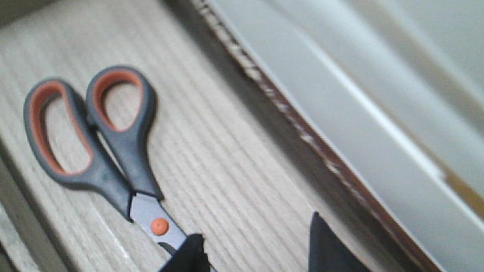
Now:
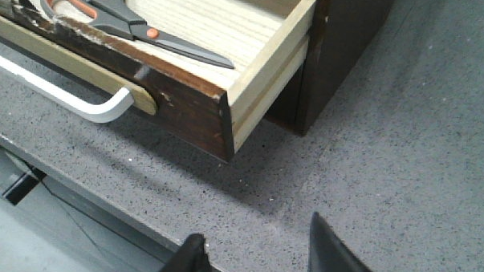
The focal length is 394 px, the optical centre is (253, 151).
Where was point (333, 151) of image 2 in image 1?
out of view
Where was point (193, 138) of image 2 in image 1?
out of view
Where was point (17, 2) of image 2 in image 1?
out of view
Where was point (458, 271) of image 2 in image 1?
out of view
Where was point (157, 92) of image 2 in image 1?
out of view
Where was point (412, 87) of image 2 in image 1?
out of view
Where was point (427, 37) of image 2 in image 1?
out of view
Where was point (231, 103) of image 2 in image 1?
out of view
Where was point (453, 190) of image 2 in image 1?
out of view
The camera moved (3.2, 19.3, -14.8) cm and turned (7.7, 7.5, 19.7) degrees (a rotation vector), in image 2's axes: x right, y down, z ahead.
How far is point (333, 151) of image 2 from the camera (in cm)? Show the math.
In image 1: out of view, so can't triangulate
Estimated depth: about 43.8 cm
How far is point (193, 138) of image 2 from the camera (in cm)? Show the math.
In image 1: out of view, so can't triangulate
Estimated depth: about 29.3 cm
